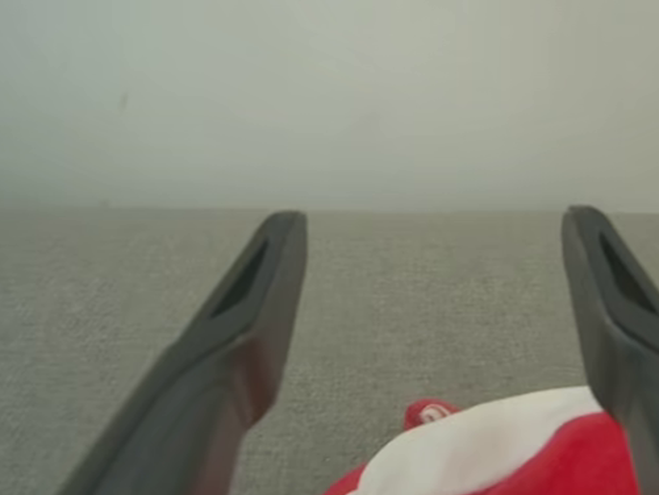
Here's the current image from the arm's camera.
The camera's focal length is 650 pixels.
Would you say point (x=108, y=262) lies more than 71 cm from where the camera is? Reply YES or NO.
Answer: NO
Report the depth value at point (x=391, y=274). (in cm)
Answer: Roughly 29.5 cm
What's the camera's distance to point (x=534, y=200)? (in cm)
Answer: Roughly 44.3 cm
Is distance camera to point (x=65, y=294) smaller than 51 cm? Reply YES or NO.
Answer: YES
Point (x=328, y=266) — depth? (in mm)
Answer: Roughly 298 mm
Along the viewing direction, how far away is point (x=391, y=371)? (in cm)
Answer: Roughly 25.4 cm
